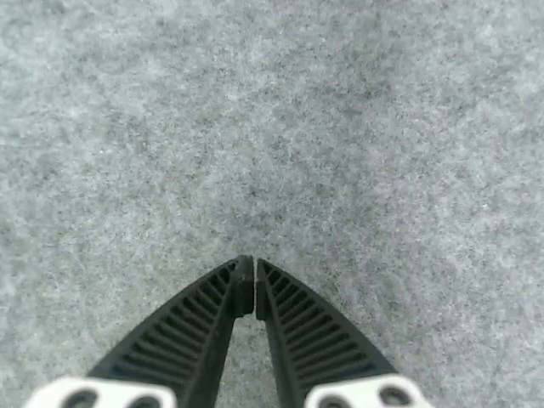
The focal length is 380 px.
**Question:** Checking: how far is the spot at pixel (x=104, y=19) from my camera right now (mm)? Leave out the unit.
**Answer:** 148

**Question:** Depth estimate for the spot at pixel (x=136, y=50), please. (Unit: mm) Leave out the unit.
**Answer:** 147

**Question:** From the spot at pixel (x=187, y=223), how far is the spot at pixel (x=370, y=318) (mm)? Leave out the unit.
**Answer:** 74

